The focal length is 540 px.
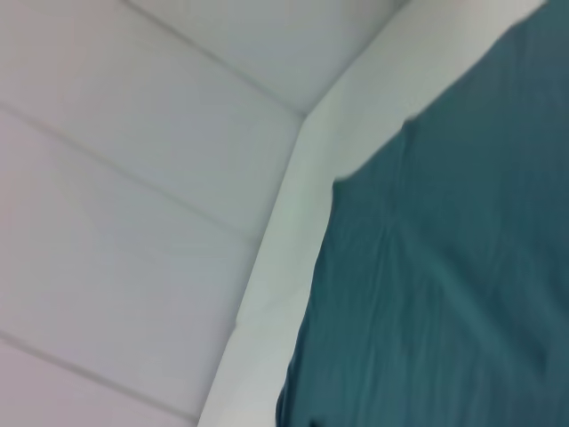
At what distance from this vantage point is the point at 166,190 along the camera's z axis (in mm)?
1176

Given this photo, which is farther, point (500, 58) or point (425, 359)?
point (500, 58)

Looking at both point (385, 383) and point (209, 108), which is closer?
point (385, 383)

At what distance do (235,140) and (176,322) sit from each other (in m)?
0.48

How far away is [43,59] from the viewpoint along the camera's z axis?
1.16 m

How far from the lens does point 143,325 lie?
3.376 ft

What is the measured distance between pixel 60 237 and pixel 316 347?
587 millimetres

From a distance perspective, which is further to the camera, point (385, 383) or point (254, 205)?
point (254, 205)

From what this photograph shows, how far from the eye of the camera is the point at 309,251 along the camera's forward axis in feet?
2.96

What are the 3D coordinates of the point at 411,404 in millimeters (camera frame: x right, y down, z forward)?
(105, 163, 471)

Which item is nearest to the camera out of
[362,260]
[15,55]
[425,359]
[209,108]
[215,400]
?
[425,359]

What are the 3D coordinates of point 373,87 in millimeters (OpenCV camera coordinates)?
(158, -241, 1013)

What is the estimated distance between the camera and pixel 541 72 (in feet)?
1.72

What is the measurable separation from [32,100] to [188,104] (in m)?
0.34

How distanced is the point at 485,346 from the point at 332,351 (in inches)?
10.09

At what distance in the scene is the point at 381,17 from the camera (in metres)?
1.15

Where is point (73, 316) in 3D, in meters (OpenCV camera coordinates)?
(-0.388, 0.180, 0.976)

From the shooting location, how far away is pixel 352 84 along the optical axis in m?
1.17

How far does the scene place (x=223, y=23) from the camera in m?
1.29

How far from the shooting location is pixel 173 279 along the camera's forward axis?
1.10 m

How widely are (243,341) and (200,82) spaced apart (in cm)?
68.0

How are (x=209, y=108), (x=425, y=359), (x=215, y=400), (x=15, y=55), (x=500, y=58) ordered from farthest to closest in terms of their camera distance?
(x=209, y=108) → (x=15, y=55) → (x=215, y=400) → (x=500, y=58) → (x=425, y=359)

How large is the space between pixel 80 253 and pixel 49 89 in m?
0.37
